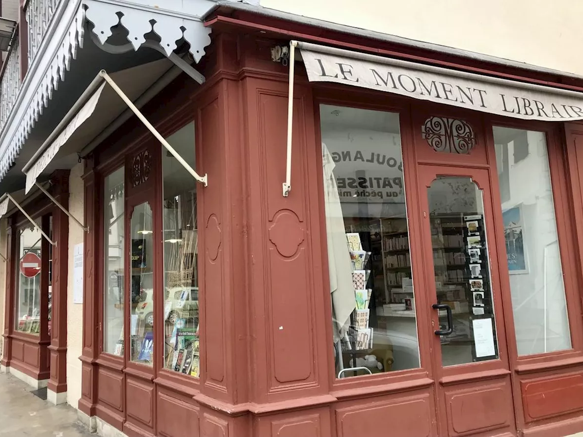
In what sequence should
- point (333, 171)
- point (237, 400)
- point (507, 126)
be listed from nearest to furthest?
1. point (237, 400)
2. point (333, 171)
3. point (507, 126)

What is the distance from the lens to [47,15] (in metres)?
4.59

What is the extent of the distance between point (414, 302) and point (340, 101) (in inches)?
75.2

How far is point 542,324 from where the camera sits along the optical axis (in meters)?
5.12

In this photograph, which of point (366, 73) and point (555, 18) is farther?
point (555, 18)

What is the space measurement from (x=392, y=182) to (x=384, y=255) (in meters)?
0.70

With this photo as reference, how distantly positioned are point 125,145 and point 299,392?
3.64 metres

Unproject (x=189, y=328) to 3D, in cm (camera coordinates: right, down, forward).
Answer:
(-98, 105, 460)

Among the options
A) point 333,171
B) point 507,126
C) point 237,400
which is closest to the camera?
point 237,400

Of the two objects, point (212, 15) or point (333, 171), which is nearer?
point (212, 15)

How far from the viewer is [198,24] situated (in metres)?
3.54

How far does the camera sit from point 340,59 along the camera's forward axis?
12.4 feet

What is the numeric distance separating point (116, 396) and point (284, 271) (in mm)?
3326

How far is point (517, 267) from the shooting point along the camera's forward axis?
5169 mm

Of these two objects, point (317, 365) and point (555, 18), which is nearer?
point (317, 365)

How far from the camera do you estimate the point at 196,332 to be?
448 centimetres

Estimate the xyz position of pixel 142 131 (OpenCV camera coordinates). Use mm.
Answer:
(-1633, -957, 5277)

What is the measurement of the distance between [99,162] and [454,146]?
4.53 m

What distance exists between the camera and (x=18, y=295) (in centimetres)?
1109

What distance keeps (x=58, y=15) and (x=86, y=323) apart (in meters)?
4.21

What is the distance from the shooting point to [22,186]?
8686 mm

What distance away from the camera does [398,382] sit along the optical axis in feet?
13.3

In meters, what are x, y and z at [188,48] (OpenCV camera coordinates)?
(-0.81, -1.34, 3.80)
